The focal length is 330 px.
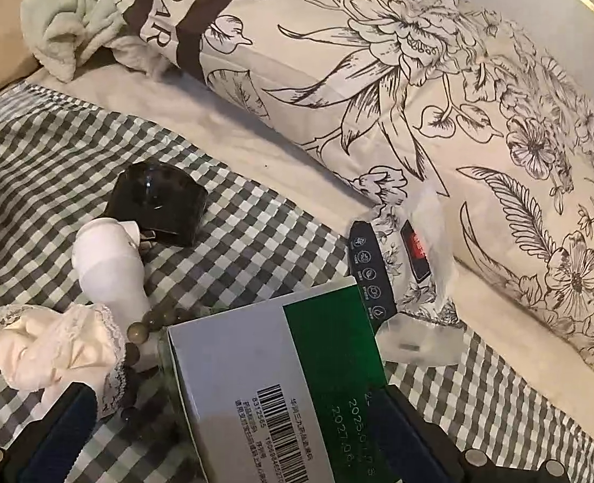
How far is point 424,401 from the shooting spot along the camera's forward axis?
8.17 inches

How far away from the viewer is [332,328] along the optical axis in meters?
0.113

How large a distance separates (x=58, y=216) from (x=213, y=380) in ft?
0.711

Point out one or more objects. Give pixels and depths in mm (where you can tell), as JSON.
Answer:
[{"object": "floral pillow", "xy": [408, 83], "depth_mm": 261}, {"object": "white bottle", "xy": [110, 261], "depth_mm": 171}, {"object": "crumpled lace-edged cloth", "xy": [56, 348]}, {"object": "pale green towel", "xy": [66, 24]}, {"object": "green-and-white box", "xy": [277, 398], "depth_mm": 96}, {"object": "clear plastic packet", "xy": [414, 289]}]

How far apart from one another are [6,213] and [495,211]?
0.429 meters

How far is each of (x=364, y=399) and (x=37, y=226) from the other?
258mm

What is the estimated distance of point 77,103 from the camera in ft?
1.063

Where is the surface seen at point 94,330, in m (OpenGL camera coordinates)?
(-0.095, -0.040, -0.133)

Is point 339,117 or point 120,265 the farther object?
point 339,117

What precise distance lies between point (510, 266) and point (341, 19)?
0.271 m

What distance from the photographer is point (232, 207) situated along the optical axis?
272mm

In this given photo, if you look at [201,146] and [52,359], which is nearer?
[52,359]

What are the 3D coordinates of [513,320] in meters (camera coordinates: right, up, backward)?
(0.236, -0.071, -0.295)

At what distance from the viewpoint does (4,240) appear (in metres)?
0.191

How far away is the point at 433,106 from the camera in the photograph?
0.262m

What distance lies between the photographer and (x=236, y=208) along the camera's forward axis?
27.2cm

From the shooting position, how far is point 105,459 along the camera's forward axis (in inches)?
4.89

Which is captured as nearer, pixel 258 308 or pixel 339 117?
pixel 258 308
